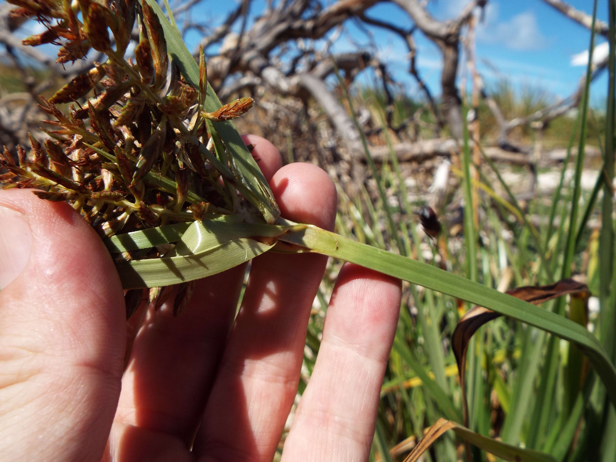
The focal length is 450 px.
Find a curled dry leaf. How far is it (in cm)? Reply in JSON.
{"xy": [488, 315], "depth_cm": 19.1}
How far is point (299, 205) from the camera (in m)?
0.219
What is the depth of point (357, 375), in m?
0.226
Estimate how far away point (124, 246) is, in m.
0.170
